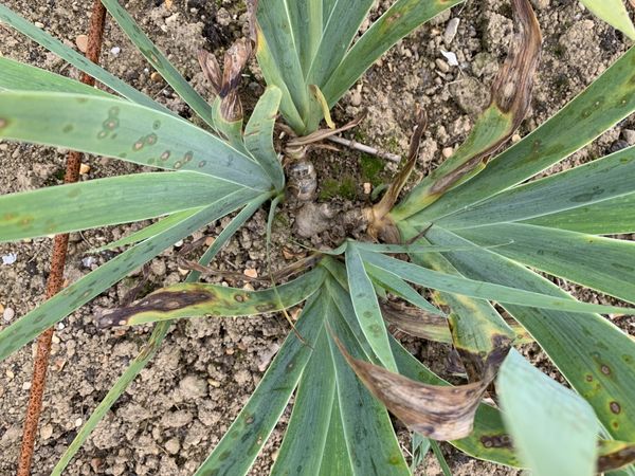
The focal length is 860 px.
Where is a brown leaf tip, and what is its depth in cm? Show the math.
Location: (155, 306)
Endpoints: (97, 321), (209, 293)
Span in pixels = √((209 - 97)² + (321 - 293)²) = 115 px
True span ≈ 8.7 cm
Distance from the camera = focal length · true span / span in pixels = 860 · 8.7 / 115 = 65.1 cm
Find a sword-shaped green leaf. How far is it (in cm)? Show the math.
Location: (135, 361)
Endpoints: (55, 475), (262, 196)
Span in pixels = √((262 - 55)² + (475 - 196)²) = 347 px
True span ≈ 27.1 cm
Distance from the camera = focal length · true span / span in pixels = 860 · 27.1 / 347 = 67.2 cm
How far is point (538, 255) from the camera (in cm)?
67.7
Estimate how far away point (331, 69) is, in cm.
77.2
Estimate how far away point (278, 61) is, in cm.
73.2
